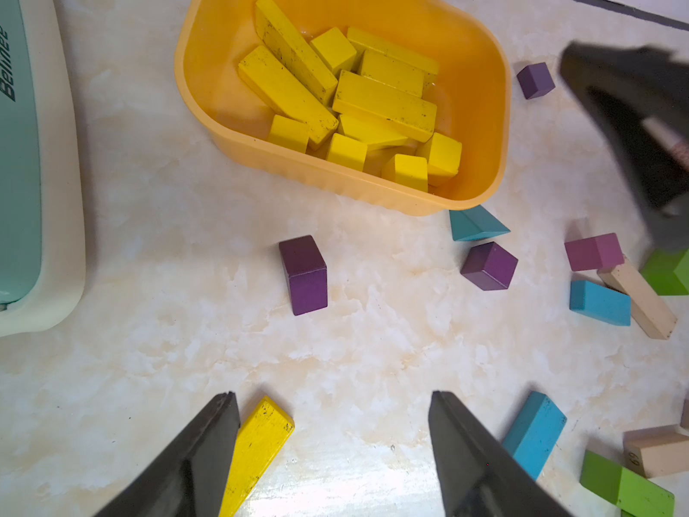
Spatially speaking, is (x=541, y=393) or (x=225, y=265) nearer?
(x=225, y=265)

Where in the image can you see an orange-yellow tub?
(361, 183)

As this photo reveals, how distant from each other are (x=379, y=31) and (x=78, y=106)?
0.256 meters

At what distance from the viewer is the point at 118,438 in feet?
0.624

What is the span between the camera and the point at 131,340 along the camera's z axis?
0.199 meters

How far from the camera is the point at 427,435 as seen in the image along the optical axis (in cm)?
24.9

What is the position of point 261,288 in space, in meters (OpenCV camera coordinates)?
(-0.066, 0.022, 0.228)

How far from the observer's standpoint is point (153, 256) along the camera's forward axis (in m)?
0.209

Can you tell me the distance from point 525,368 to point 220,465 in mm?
291

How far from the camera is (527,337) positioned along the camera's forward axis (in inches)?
11.45

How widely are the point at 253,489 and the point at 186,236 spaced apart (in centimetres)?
18.0

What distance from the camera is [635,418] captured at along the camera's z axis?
1.024 feet

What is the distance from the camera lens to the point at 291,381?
22.5cm

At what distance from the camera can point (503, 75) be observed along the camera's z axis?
9.69 inches

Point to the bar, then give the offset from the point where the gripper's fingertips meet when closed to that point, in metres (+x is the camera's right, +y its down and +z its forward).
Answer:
(259, 448), offset (-0.054, 0.075, 0.103)

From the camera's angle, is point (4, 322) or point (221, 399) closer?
point (221, 399)

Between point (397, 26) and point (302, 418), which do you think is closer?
point (302, 418)

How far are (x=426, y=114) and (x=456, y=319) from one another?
0.175 metres

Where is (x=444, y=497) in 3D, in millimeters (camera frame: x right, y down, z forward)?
(29, 66, 90)
